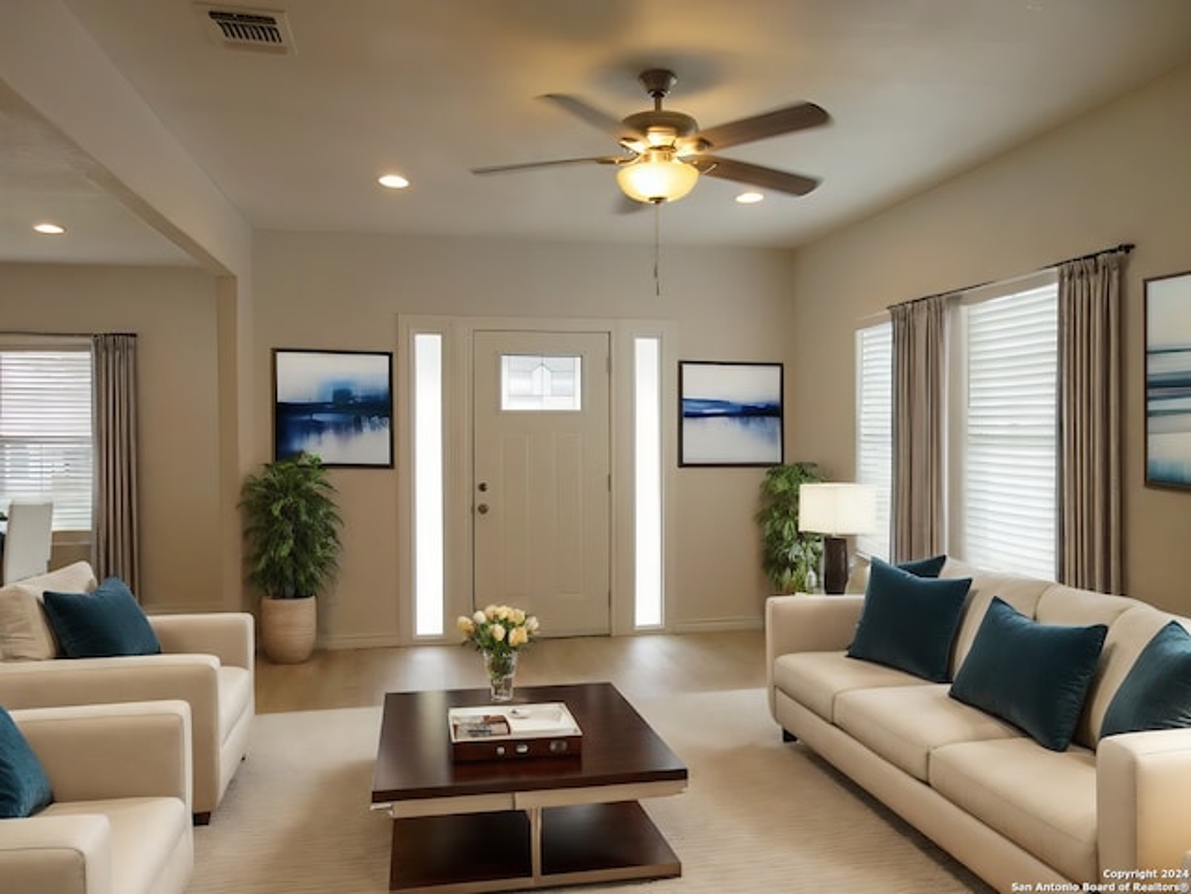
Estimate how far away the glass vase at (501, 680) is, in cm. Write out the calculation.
Edges: (501, 653), (501, 702)
True size ≈ 18.0 cm
Size in the image = 702 − 653 = 49 px
Focal length ≈ 920 px
Distance = focal length × true size / size in the image = 920 × 18.0 / 49 = 338.0 cm
